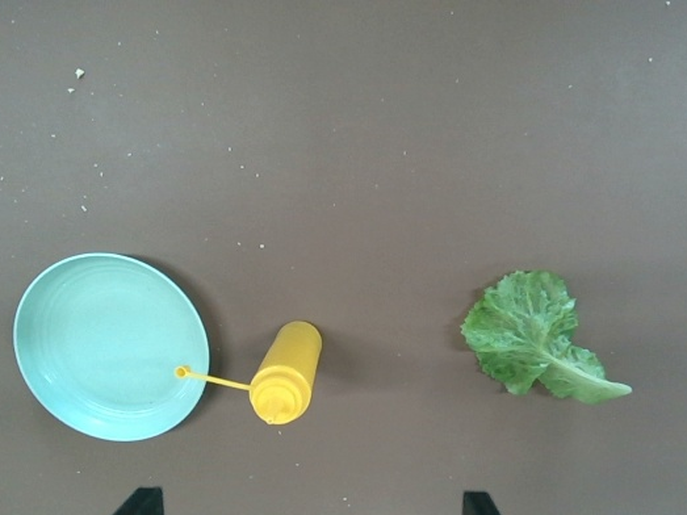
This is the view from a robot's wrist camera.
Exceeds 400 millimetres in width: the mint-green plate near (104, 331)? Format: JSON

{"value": false}

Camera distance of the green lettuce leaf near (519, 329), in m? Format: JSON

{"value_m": 0.499}

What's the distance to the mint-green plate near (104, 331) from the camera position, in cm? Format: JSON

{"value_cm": 52.5}

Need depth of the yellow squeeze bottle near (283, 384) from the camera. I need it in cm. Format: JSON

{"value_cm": 37.6}

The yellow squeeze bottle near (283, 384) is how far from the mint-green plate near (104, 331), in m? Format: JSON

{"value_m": 0.256}

